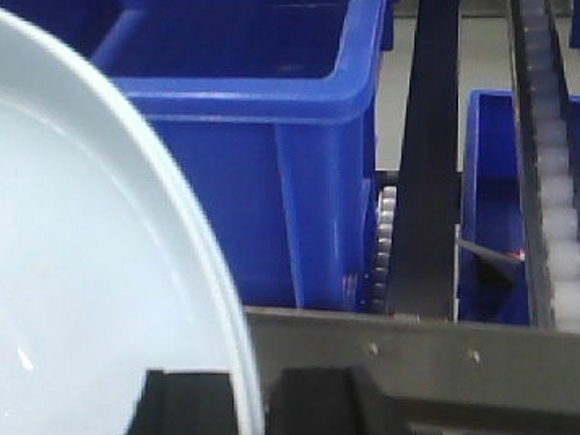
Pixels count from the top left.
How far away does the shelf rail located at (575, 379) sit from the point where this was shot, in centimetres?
I'd say 47 centimetres.
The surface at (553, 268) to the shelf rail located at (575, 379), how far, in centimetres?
It comes to 8 centimetres.
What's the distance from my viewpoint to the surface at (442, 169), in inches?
It's about 22 inches away.
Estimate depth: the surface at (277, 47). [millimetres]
I'd say 772 millimetres.
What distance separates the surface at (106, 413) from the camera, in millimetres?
149 millimetres from the camera.
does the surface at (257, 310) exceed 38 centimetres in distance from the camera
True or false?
True.
